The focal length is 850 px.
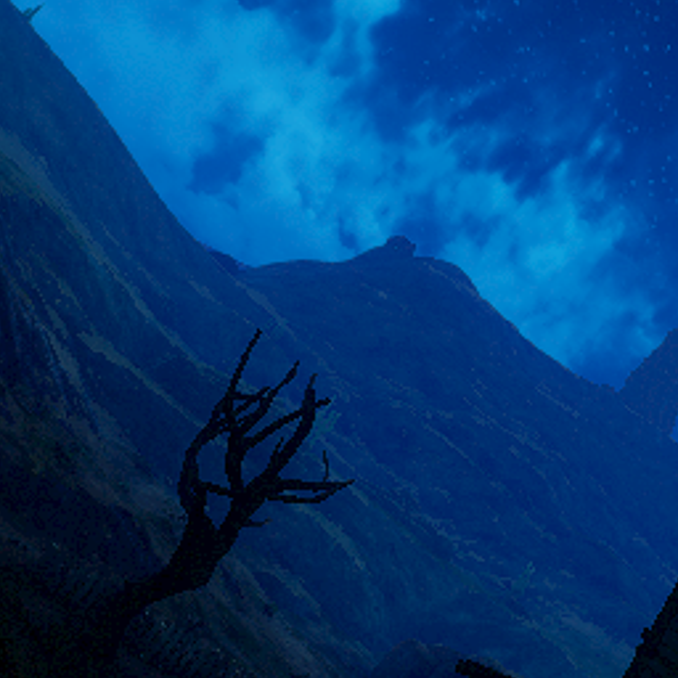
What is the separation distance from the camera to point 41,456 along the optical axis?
2566cm

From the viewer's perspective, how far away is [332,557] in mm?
59402

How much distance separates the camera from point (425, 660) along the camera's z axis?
41.5 metres

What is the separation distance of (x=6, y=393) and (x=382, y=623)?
4208 centimetres

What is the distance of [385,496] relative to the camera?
7699 cm

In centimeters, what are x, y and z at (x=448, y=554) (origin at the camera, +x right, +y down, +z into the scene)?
(1046, 1976, 7678)

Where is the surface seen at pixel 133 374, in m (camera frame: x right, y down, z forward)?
(-11.76, 2.15, 52.82)

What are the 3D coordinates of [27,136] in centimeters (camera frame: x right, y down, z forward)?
(-2714, -1817, 8090)

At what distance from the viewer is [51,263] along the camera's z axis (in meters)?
54.2

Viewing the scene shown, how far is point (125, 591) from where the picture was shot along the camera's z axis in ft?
51.5

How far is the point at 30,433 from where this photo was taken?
26.5 metres

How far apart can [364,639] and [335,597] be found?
3681 millimetres

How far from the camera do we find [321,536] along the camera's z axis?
197 ft

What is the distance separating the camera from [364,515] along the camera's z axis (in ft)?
229
